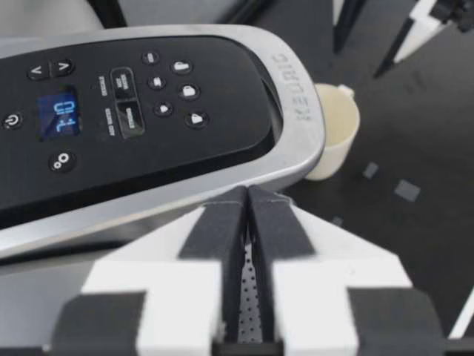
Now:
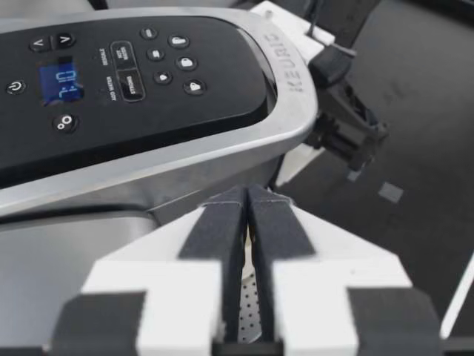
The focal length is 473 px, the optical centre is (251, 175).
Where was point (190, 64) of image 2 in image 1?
[193, 92]
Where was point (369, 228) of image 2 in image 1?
[384, 227]
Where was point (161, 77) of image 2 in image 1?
[162, 108]
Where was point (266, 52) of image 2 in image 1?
[273, 75]
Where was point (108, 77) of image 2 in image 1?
[107, 109]
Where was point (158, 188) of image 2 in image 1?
[158, 225]
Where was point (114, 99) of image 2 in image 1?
[112, 133]
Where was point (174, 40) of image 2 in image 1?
[176, 65]
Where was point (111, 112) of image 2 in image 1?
[109, 149]
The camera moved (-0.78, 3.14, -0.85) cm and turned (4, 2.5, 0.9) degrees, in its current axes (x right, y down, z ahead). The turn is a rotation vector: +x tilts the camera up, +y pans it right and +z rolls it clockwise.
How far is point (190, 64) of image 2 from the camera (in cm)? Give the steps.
Match in image 1: (193, 92)
Lens distortion: small
With the camera's turn undone = (193, 92) rotated by (-4, -2.5, -0.9) degrees = (172, 126)
Parallax in y = 126 - 64 = 62 px
Pixels from centre = 126 - 175 = -49 px
Depth = (focal length * move down - pixels from centre * move ahead) / parallax = (473 * 3.14 - (-49) * (-0.85)) / 62 = (1485.22 - 41.65) / 62 = 1443.57 / 62 = 23.3 cm
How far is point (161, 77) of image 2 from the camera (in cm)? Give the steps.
Match in image 1: (162, 108)
Lens distortion: small
With the camera's turn undone = (162, 108) rotated by (-4, -2.5, -0.9) degrees = (140, 143)
Parallax in y = 143 - 77 = 66 px
Pixels from centre = 143 - 175 = -32 px
Depth = (focal length * move down - pixels from centre * move ahead) / parallax = (473 * 3.14 - (-32) * (-0.85)) / 66 = (1485.22 - 27.2) / 66 = 1458.02 / 66 = 22.1 cm
